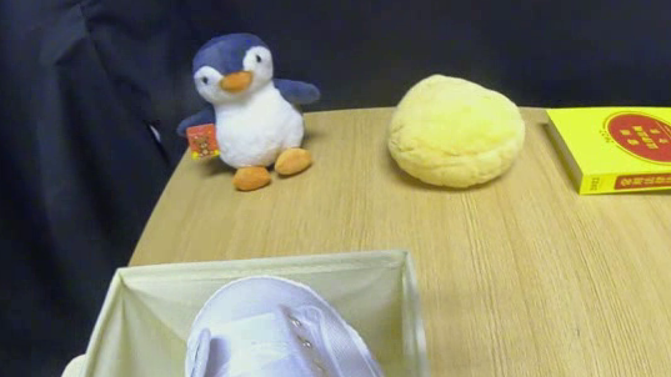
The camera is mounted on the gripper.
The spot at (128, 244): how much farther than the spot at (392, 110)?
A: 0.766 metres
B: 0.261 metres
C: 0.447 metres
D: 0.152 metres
B
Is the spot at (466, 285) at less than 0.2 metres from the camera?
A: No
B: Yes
A
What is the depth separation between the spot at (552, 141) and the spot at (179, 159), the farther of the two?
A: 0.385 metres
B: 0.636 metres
A
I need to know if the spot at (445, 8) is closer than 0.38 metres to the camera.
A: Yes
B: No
B
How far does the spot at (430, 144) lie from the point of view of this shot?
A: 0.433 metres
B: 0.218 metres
A
